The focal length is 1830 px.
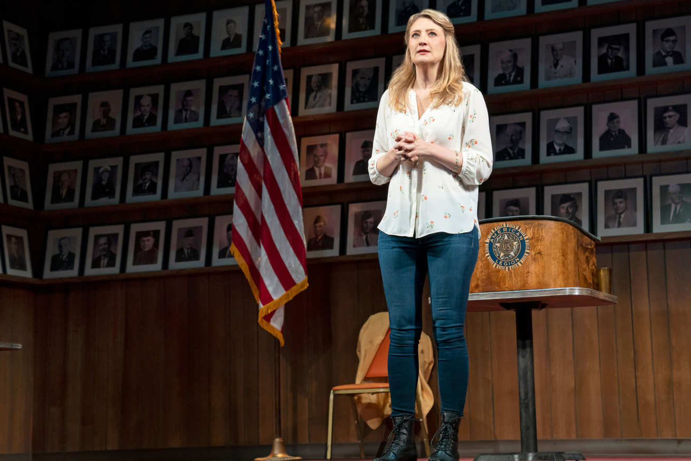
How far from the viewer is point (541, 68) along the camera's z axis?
1080cm

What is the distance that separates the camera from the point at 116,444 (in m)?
12.0

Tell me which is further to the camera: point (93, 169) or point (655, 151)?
point (93, 169)

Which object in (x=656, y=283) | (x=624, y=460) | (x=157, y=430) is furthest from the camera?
(x=157, y=430)

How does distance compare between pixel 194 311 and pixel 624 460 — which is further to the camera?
pixel 194 311

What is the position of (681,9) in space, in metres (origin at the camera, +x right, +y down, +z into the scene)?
(1.91, -1.26, 10.40)

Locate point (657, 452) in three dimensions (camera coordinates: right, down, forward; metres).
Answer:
(1.66, 1.18, 9.73)

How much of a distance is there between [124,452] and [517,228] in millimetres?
5404

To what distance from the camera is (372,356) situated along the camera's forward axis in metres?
10.6

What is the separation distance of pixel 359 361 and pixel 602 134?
1941mm

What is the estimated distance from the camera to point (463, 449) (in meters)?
10.6

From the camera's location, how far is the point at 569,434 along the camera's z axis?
1013 cm

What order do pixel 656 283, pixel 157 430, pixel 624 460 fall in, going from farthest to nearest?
pixel 157 430, pixel 656 283, pixel 624 460

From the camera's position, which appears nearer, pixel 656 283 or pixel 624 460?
pixel 624 460

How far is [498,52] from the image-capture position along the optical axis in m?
11.1

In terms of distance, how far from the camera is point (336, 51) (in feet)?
38.6

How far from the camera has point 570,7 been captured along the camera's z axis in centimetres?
1063

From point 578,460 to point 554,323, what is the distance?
286 cm

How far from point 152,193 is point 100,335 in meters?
1.02

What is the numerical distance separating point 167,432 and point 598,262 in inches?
126

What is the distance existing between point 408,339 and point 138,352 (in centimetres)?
727

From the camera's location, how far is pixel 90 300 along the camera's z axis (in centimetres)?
1241

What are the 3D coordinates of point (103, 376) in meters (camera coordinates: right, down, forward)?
(-1.62, 0.97, 12.19)
